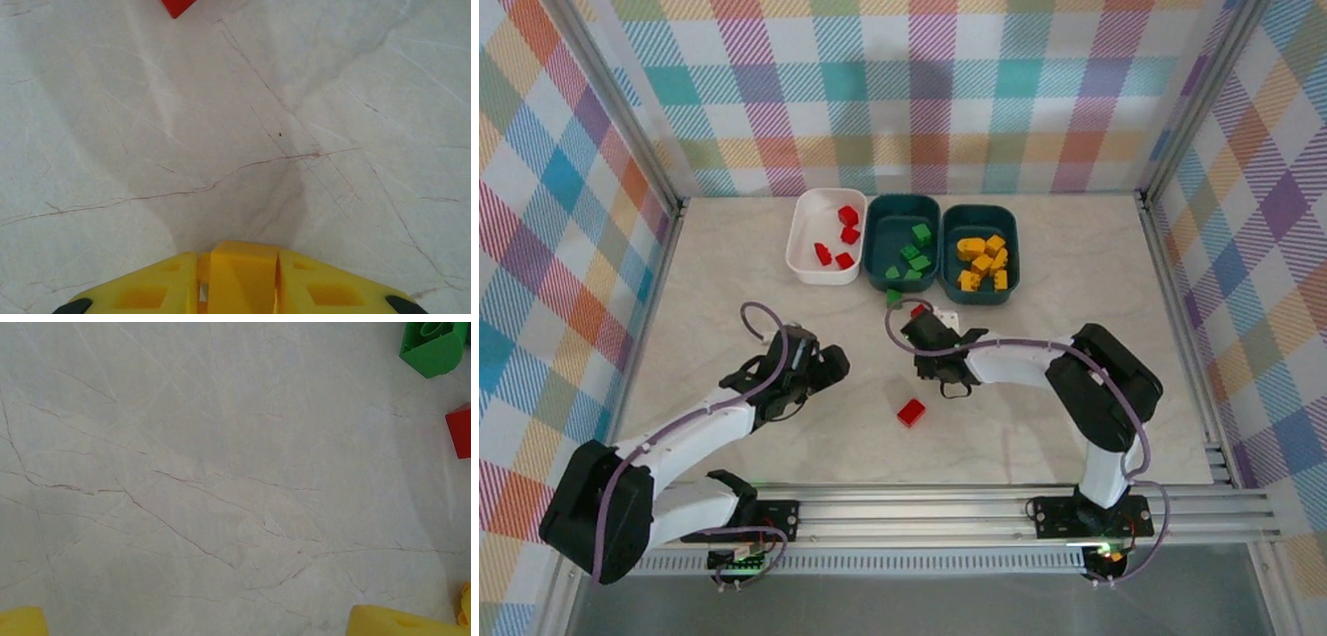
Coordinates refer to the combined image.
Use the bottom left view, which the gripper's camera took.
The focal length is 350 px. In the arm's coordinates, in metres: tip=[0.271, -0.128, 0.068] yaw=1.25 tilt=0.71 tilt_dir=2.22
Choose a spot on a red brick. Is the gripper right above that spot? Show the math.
Red brick: pixel (466, 428)
Spot straight below the gripper: (138, 594)
Error right in the picture ≈ 0.209 m
Error up in the picture ≈ 0.090 m
Picture right, in the arm's axes = (cos(yaw), sin(yaw)) = (cos(1.25), sin(1.25)) = (0.315, 0.949)
Picture up, in the arm's axes = (-sin(yaw), cos(yaw)) = (-0.949, 0.315)
Move = error right × picture right + error up × picture up = 0.209 × (0.315, 0.949) + 0.090 × (-0.949, 0.315) = (-0.020, 0.227) m
New position = tip + move = (0.271, -0.128) + (-0.020, 0.227) = (0.251, 0.099) m
Length of the move = √((-0.020)² + 0.227²) = 0.228 m
Lined up (within 0.02 m)? 0.228 ≥ 0.02, so no
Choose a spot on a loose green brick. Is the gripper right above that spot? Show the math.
Loose green brick: pixel (437, 333)
Spot straight below the gripper: (138, 594)
Error right in the picture ≈ 0.167 m
Error up in the picture ≈ 0.139 m
Picture right, in the arm's axes = (cos(yaw), sin(yaw)) = (cos(1.25), sin(1.25)) = (0.315, 0.949)
Picture up, in the arm's axes = (-sin(yaw), cos(yaw)) = (-0.949, 0.315)
Move = error right × picture right + error up × picture up = 0.167 × (0.315, 0.949) + 0.139 × (-0.949, 0.315) = (-0.079, 0.202) m
New position = tip + move = (0.271, -0.128) + (-0.079, 0.202) = (0.192, 0.074) m
Length of the move = √((-0.079)² + 0.202²) = 0.217 m
Lined up (within 0.02 m)? 0.217 ≥ 0.02, so no
